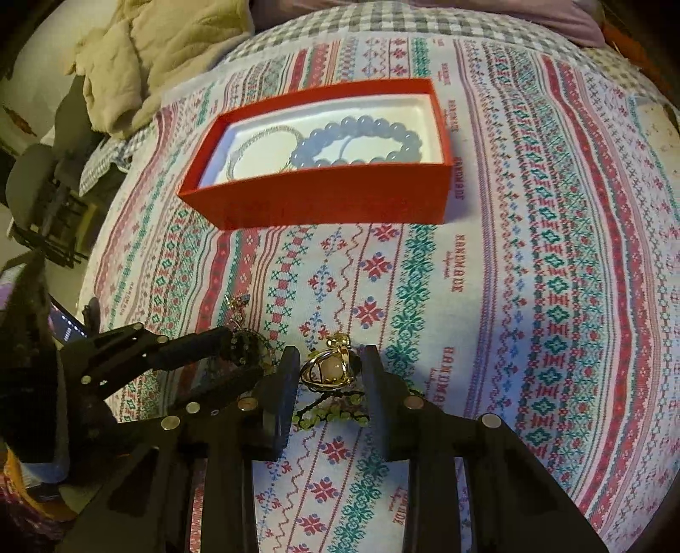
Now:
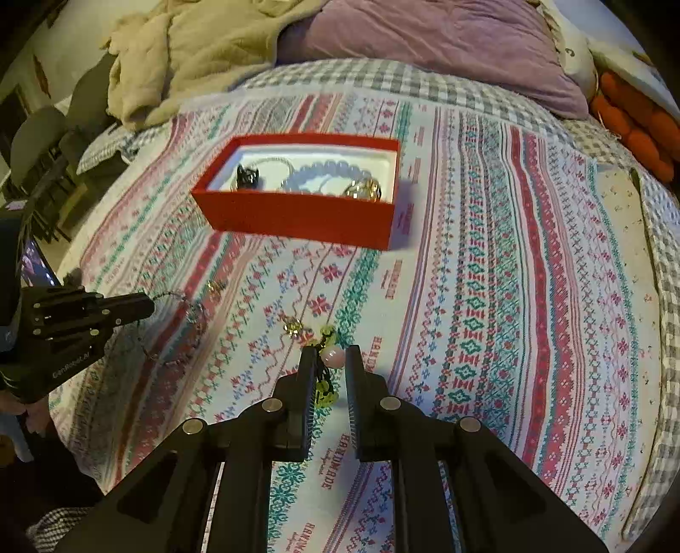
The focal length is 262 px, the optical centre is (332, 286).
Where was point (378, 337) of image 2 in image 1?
[449, 347]
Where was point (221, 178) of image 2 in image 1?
[214, 167]
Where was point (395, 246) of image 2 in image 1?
[451, 216]
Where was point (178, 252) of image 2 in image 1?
[185, 266]
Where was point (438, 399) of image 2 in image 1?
[521, 412]
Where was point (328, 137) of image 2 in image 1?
[336, 89]
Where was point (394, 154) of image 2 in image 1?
[426, 97]
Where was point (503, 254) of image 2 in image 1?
[576, 214]
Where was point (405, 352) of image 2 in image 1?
[483, 363]
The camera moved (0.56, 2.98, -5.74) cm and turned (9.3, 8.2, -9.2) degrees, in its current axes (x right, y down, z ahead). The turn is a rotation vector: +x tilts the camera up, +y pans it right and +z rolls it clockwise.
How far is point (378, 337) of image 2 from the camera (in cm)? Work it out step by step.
Match in image 1: (449, 347)
Lens distortion: too large to triangulate
Estimated depth ≈ 20.3 cm
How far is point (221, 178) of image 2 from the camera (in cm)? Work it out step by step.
Match in image 1: (214, 167)
Lens distortion: too large to triangulate
Estimated depth ≈ 25.7 cm
